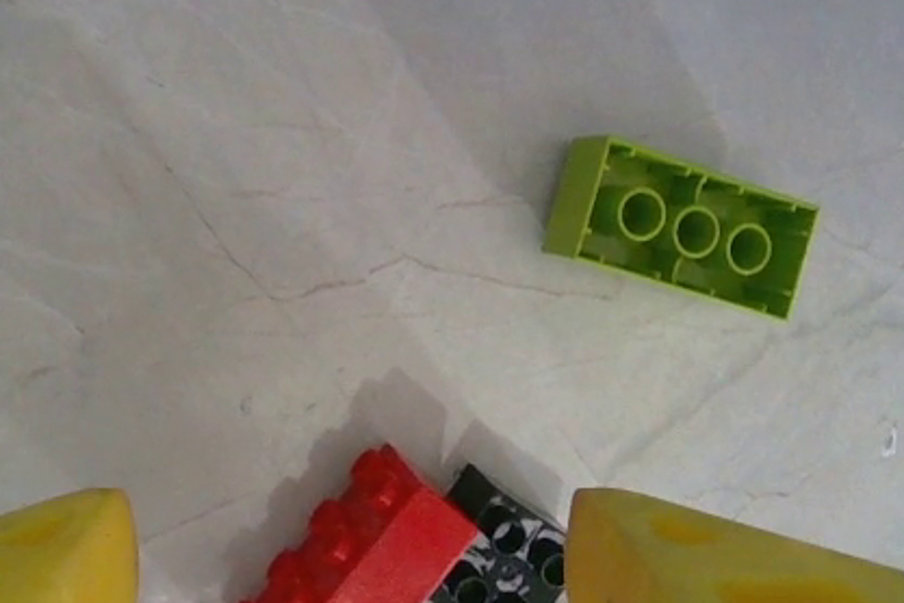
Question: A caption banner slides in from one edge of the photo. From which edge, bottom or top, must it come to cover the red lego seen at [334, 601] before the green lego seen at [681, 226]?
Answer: bottom

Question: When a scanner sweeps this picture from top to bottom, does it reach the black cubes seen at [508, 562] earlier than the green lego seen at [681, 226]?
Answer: no

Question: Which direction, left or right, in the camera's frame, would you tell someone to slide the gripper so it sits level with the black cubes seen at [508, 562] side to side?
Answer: right

